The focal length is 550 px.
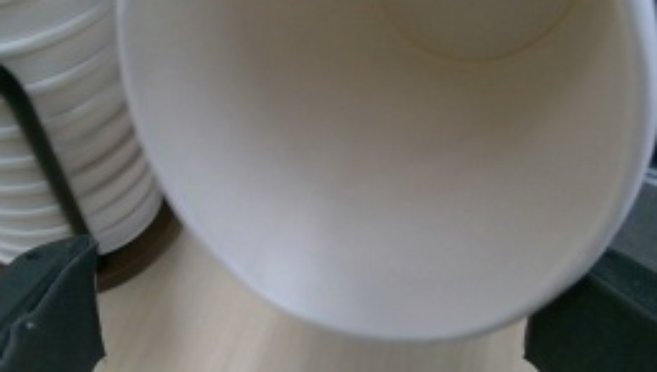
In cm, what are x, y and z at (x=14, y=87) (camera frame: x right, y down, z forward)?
(-8.1, -2.5, 13.5)

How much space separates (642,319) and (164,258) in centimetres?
20.5

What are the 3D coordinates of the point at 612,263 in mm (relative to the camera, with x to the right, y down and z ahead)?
(39, 11, 82)

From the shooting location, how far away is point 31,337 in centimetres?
6.6

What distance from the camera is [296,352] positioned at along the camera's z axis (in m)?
0.227

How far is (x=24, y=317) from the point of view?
0.216ft

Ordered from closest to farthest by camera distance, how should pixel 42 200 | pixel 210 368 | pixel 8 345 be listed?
pixel 8 345
pixel 42 200
pixel 210 368

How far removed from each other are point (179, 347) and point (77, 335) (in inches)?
5.73

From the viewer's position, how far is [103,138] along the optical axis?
0.179m

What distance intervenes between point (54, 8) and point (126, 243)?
11.4 cm

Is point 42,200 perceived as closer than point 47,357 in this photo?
No

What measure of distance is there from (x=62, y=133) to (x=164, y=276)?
0.093 meters

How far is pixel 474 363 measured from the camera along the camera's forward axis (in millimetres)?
240

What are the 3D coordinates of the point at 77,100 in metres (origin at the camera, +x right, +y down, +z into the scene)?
(-0.075, -0.026, 0.160)

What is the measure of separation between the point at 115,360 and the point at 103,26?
5.09 inches

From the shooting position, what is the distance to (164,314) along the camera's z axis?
0.225m

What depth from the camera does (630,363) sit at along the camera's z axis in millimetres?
73

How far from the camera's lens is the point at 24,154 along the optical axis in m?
0.161

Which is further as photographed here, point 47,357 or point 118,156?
point 118,156

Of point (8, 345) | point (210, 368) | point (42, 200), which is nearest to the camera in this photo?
point (8, 345)

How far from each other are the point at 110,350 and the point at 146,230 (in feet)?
0.176

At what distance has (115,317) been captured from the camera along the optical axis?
220 millimetres

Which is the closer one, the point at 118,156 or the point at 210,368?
the point at 118,156
